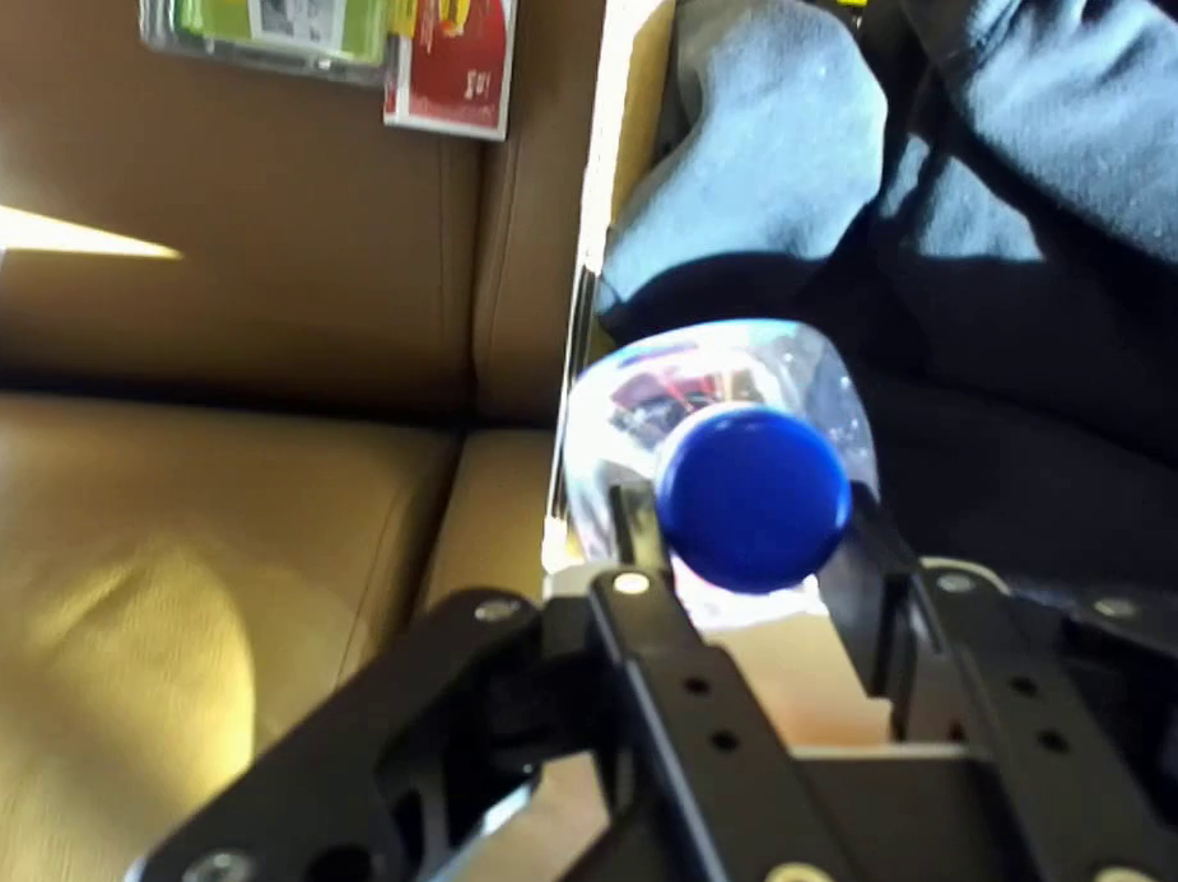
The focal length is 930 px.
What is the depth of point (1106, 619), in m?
0.12
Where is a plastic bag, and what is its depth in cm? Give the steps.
Pixel: (336, 42)
Edges: (147, 43), (386, 43)
Size in the image = 386 - 147 = 239 px
Real size: about 11.9 cm
Distance = focal length * real size / size in the image = 930 * 11.9 / 239 = 46.3 cm
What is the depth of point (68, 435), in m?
0.45
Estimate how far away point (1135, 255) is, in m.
0.31
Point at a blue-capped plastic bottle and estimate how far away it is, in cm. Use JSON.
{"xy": [772, 447], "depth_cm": 15.8}
